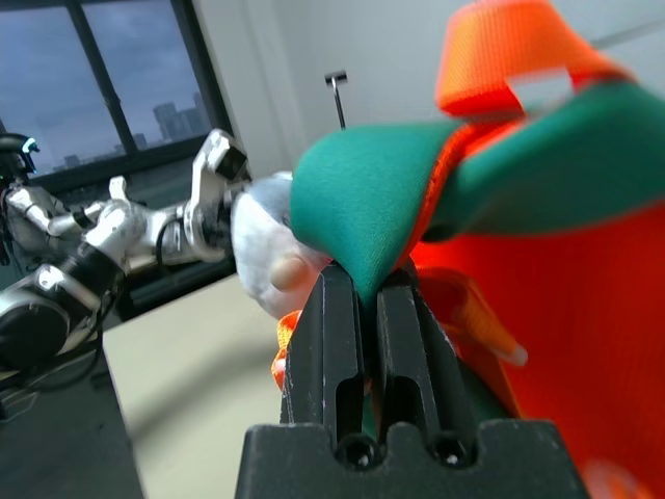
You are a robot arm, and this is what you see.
[INFO] the backpack at column 364, row 208 observed depth (centimeters): 11.0
[INFO] the surface at column 213, row 179 distance from lens (centimeters): 44.7
[INFO] farther one between the surface at column 126, row 220 and the surface at column 366, row 325: surface at column 126, row 220
[INFO] depth at the surface at column 131, row 255 (centimeters): 44.3
[INFO] the surface at column 540, row 429 z-depth (centimeters): 6.3
[INFO] the surface at column 116, row 220 vs the surface at column 436, row 445 nearer camera: surface at column 436, row 445
[INFO] distance the surface at column 131, row 255 to the surface at column 126, row 220 (centimeters): 3.8
